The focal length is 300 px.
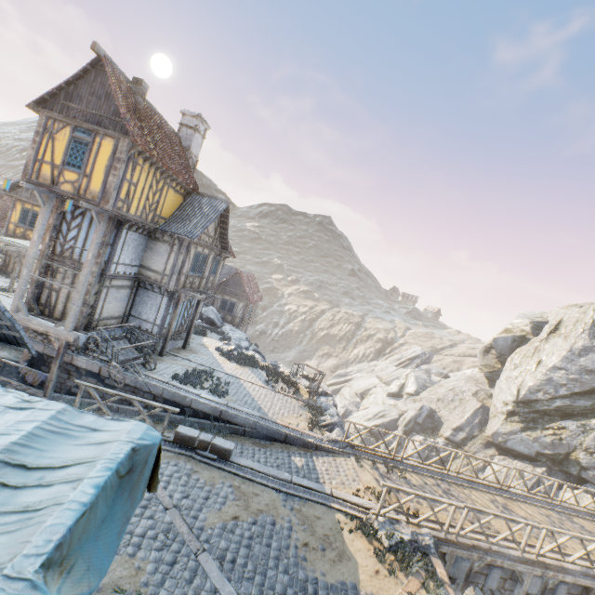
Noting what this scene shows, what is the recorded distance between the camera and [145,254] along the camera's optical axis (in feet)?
55.3

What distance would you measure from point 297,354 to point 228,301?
86.3ft

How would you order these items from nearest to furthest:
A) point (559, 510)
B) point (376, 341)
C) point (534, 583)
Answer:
1. point (534, 583)
2. point (559, 510)
3. point (376, 341)

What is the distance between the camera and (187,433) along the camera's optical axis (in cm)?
1004

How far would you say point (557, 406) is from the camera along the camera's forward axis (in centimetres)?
2289

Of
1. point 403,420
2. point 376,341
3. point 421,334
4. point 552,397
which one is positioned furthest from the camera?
point 421,334

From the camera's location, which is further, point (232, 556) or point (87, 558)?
point (232, 556)

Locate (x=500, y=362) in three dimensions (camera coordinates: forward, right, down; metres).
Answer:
(32.81, 22.40, 7.13)

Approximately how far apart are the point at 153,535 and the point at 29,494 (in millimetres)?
4406

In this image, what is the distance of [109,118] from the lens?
12.5m

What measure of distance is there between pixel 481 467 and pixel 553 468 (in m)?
5.32

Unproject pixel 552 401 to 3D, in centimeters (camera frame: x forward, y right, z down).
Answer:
(2312, 1984, 806)

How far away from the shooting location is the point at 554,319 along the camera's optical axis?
95.6ft

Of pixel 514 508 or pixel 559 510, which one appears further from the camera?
pixel 559 510

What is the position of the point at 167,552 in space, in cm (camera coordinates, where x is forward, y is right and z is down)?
(655, -286, 562)

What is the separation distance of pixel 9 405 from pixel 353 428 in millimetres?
32768

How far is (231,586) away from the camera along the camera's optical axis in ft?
20.6

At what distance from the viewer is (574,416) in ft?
73.0

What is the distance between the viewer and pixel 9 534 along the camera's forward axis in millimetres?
3125

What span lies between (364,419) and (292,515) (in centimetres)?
2898

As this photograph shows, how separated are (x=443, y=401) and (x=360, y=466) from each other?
26.4m

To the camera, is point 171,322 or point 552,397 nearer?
point 171,322

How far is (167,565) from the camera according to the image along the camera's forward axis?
6289 millimetres
